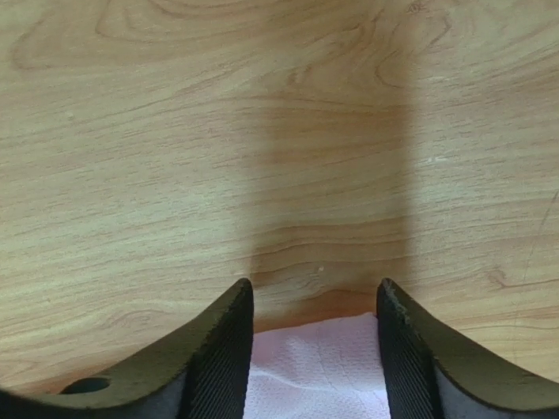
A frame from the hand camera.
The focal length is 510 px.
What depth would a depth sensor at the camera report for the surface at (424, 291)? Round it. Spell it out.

six inches

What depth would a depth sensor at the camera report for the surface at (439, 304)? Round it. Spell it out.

six inches

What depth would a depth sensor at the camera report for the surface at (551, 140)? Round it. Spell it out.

five inches

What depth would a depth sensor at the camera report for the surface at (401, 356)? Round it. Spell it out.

four inches

